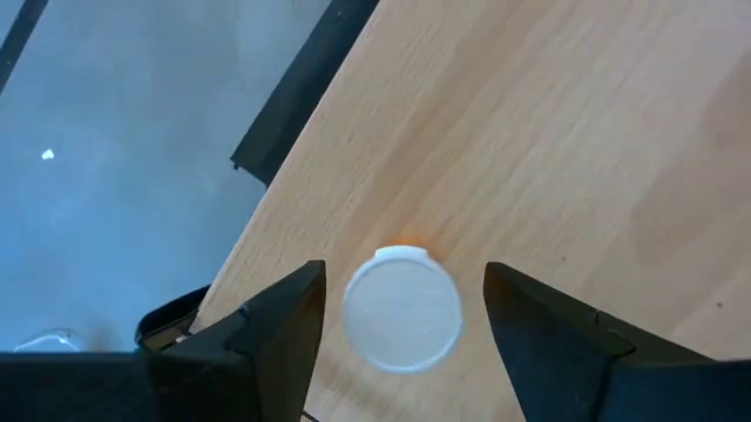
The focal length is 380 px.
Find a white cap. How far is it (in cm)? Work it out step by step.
Position in the image: (403, 307)
Edge pixels: (358, 268), (446, 356)
Size in pixels = √((446 - 358)² + (356 - 268)²) = 124 px
Actual size ≈ 2.7 cm
Distance = focal length × actual size / size in pixels = 380 × 2.7 / 124 = 8.3 cm
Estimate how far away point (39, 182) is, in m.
0.839
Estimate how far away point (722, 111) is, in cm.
12.9
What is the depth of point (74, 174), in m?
0.825
